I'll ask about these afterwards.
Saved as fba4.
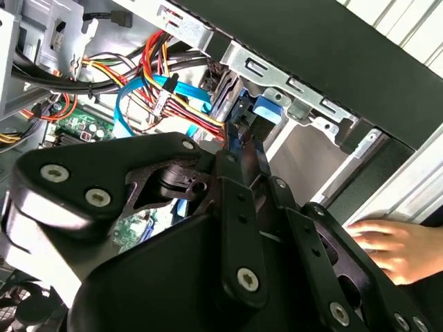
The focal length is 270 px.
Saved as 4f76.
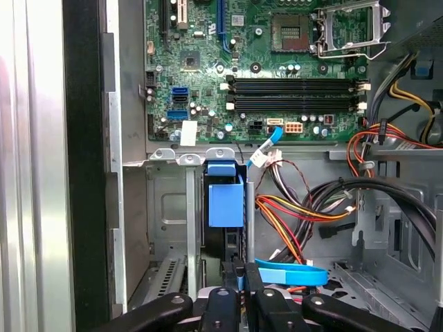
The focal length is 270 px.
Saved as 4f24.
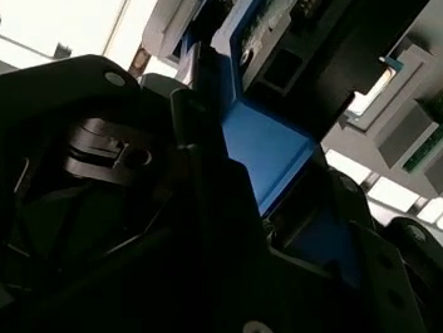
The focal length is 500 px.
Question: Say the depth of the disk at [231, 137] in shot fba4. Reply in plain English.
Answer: About 0.146 meters.

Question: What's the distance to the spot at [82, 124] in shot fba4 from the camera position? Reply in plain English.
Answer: 0.311 meters or so.

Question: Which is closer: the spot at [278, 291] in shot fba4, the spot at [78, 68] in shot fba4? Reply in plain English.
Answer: The spot at [278, 291] in shot fba4, I think.

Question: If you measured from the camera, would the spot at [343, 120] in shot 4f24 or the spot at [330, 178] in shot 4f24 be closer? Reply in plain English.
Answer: It looks like the spot at [330, 178] in shot 4f24 is nearer.

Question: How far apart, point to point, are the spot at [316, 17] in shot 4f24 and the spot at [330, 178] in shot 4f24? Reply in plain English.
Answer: roughly 0.039 meters

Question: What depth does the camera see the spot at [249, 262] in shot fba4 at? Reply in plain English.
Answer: The camera is 0.070 meters from the spot at [249, 262] in shot fba4.

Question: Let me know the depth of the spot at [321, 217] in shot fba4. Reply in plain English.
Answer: I'd say 0.118 meters.

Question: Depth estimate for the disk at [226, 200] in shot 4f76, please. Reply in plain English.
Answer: Looks like 0.166 meters.

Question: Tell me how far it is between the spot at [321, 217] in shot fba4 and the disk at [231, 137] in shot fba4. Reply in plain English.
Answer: About 0.060 meters.

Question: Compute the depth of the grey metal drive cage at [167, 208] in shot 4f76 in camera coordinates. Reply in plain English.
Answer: I'd estimate 0.322 meters.

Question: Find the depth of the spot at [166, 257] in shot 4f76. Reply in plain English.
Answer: It's roughly 0.315 meters from the lens.

